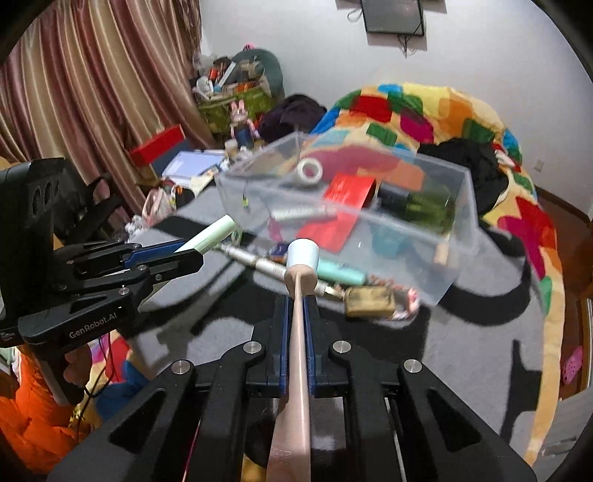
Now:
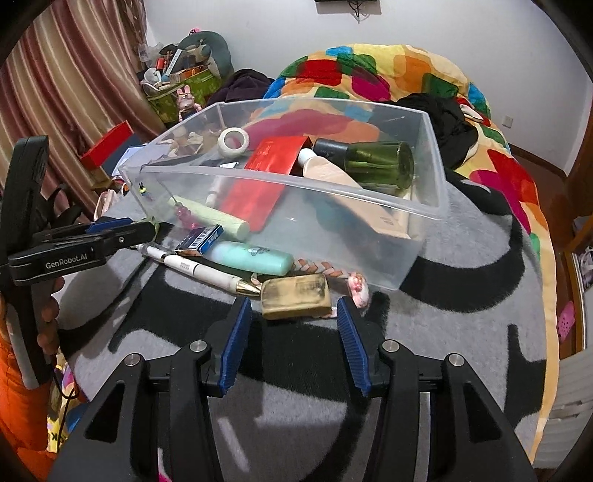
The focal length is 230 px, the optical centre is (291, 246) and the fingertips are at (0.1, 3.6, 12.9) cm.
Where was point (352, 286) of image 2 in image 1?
[410, 298]
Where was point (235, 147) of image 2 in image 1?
[309, 176]
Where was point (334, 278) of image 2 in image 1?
[395, 291]
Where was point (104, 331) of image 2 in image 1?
[185, 317]
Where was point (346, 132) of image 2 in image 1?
[398, 172]
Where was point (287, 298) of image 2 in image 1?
[365, 302]
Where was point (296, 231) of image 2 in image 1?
[366, 254]
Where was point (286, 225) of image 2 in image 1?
[358, 248]
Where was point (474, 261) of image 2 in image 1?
[492, 291]
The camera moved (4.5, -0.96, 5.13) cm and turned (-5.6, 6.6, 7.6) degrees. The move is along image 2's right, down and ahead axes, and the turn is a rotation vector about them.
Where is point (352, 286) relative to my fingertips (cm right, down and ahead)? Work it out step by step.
In image 1: (410, 298)
Lens distortion: too large to triangulate
Estimated depth: about 12.4 cm
Right of the camera: about 3.4 cm
Down from the camera: about 2.3 cm
From the fingertips = (right, down, depth) - fingertips = (3.4, 2.3, 12.4) - (0.1, 3.6, 12.9) = (3.3, -1.3, -0.5) cm
Between the fingers? maybe
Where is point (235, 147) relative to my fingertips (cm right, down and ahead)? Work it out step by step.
In image 1: (309, 176)
Lens distortion: too large to triangulate
Estimated depth: about 26.3 cm
Right of the camera: about -6.9 cm
Down from the camera: about -12.4 cm
From the fingertips = (right, down, depth) - fingertips = (-6.9, -12.4, 26.3) - (0.1, 3.6, 12.9) = (-7.0, -16.0, 13.4) cm
Between the fingers? no
